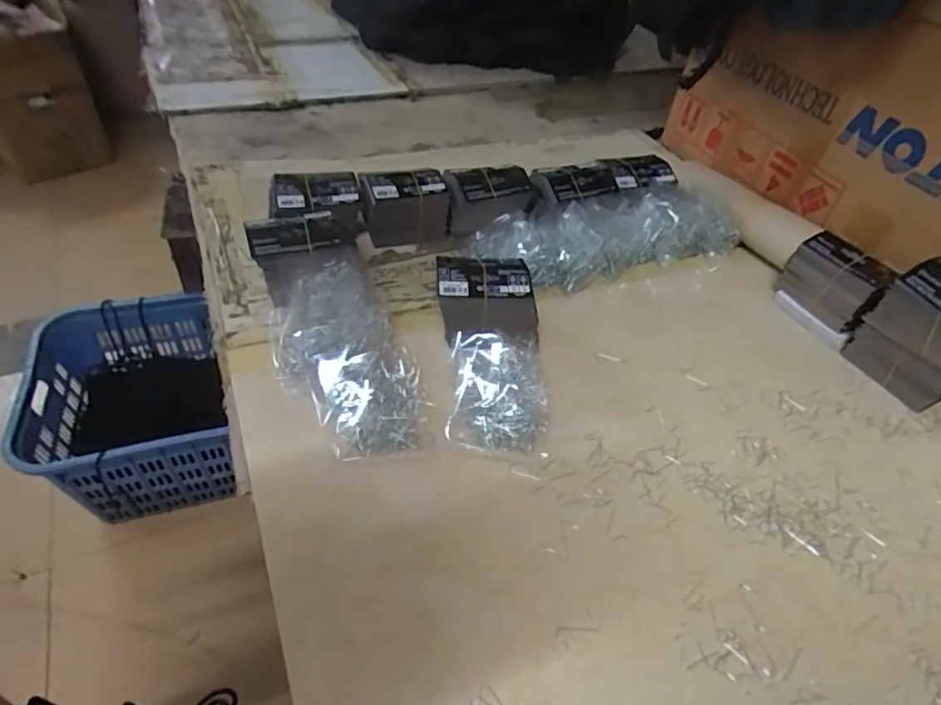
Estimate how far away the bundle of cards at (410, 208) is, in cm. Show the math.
Edges: (365, 206), (450, 206)
True span ≈ 10.9 cm
Apparent span = 450 − 365 = 85 px
Focal length ≈ 560 px
Depth = focal length × true span ÷ apparent span = 560 × 10.9 ÷ 85 = 71.8 cm
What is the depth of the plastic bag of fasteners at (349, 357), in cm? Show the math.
Edges: (309, 264), (406, 449)
True span ≈ 20.5 cm
Apparent span = √((406 − 309)² + (449 − 264)²) = 209 px
Depth = focal length × true span ÷ apparent span = 560 × 20.5 ÷ 209 = 54.9 cm
